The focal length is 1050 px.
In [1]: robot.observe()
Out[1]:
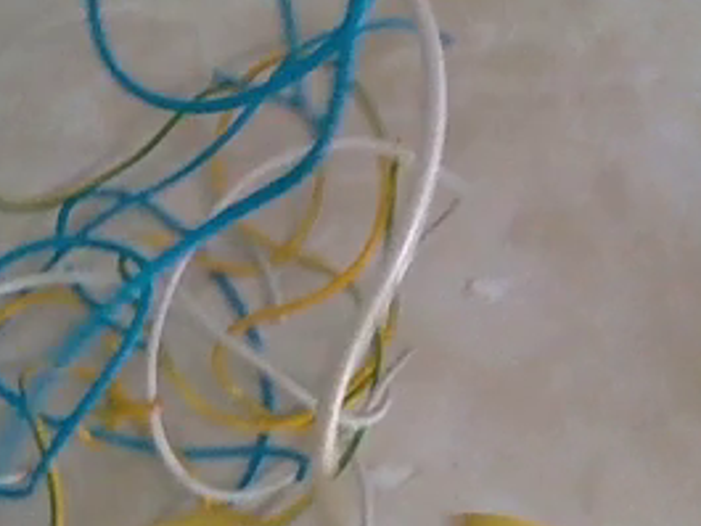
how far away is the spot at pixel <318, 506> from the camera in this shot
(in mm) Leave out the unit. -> 211
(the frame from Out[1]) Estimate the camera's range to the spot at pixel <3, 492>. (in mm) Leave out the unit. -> 196
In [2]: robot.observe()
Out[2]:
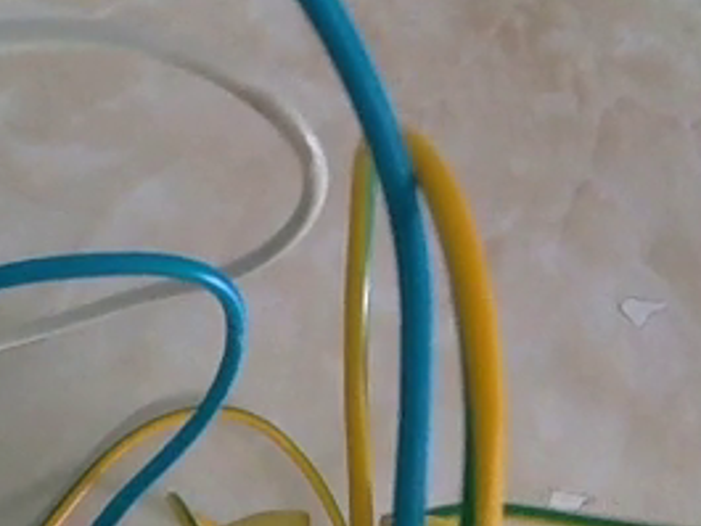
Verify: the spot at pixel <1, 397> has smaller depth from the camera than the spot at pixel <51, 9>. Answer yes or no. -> yes
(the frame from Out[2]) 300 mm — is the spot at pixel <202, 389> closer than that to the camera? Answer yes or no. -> yes
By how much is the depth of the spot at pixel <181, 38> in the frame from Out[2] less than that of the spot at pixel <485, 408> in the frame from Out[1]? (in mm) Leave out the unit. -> 55
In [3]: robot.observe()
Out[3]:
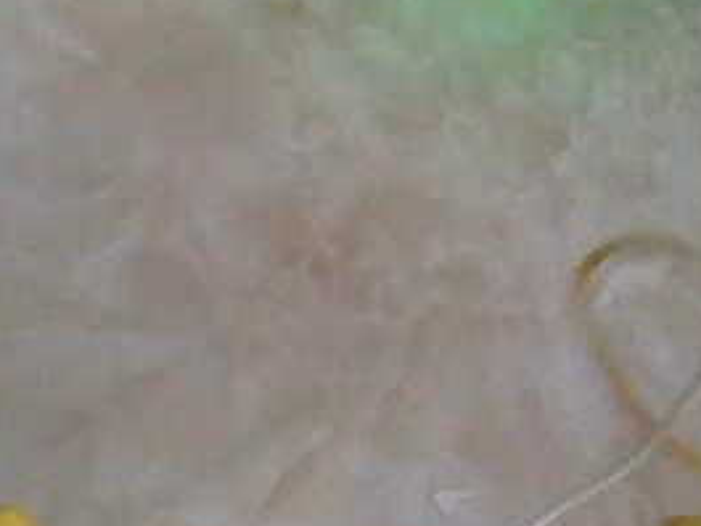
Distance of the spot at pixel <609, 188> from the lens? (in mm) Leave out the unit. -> 385
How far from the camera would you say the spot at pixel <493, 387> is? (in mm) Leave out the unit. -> 295
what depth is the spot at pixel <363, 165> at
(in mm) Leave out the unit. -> 304
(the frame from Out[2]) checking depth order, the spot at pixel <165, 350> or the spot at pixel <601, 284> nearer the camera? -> spot at pixel <165, 350>
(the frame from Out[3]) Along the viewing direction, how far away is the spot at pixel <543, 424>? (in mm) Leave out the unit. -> 301
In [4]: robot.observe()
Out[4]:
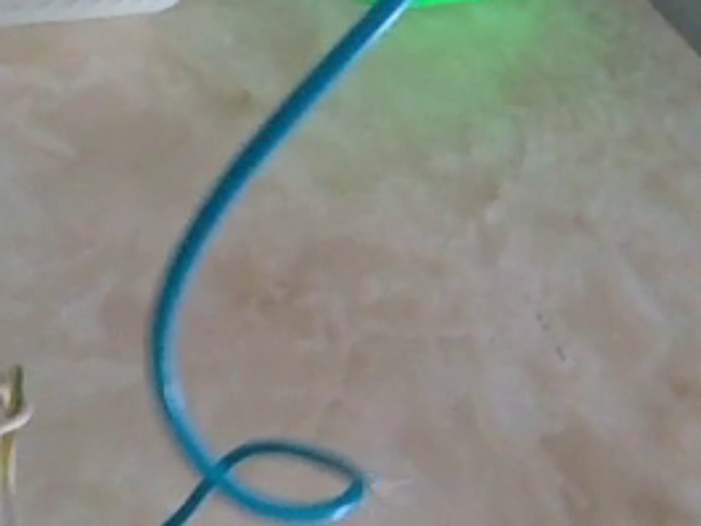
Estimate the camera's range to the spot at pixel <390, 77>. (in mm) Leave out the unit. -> 450
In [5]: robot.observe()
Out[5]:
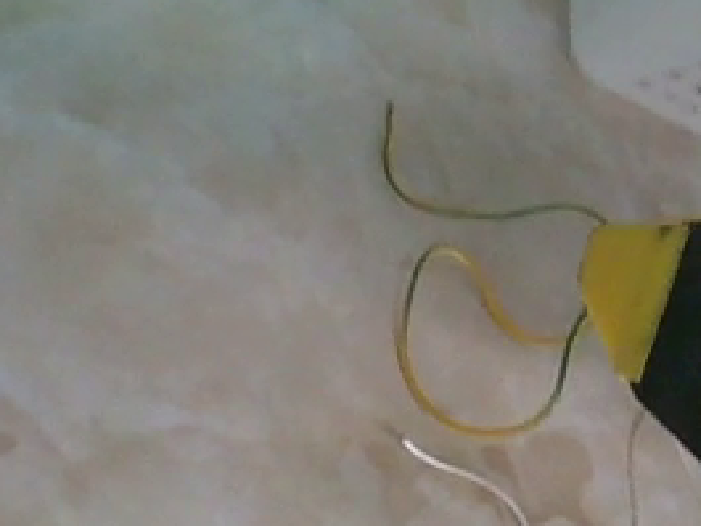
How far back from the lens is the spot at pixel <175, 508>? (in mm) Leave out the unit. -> 229
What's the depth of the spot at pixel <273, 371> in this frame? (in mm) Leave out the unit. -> 252
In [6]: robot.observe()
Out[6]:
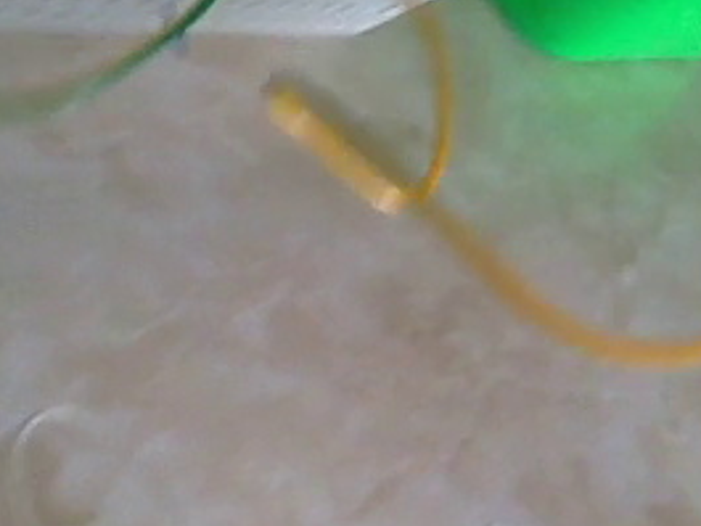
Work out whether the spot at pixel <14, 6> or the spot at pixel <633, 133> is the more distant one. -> spot at pixel <633, 133>
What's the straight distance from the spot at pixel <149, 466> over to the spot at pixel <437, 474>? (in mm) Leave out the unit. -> 99
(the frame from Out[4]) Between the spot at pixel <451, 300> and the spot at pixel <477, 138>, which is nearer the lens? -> spot at pixel <451, 300>
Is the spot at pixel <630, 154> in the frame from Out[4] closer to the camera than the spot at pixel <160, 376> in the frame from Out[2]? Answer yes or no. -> no
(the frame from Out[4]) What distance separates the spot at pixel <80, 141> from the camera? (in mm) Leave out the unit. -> 331
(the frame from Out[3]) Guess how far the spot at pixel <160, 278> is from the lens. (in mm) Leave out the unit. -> 240
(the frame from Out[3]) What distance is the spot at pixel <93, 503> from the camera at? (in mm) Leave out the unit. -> 206
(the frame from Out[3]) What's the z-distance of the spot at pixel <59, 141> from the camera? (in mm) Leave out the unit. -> 240
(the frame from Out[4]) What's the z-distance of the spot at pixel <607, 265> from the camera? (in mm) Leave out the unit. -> 456
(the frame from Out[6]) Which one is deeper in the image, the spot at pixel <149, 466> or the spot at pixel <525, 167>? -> spot at pixel <525, 167>
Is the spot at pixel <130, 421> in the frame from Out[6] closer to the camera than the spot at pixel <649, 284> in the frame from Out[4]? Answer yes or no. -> yes
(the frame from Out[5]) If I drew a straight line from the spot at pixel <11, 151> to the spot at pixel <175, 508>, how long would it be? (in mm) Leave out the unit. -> 87
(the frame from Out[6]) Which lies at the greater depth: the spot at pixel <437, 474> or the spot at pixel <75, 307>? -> spot at pixel <437, 474>
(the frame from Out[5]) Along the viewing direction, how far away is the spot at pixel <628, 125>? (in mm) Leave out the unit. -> 355
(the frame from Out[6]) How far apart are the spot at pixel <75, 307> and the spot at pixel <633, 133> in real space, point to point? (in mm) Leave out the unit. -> 317
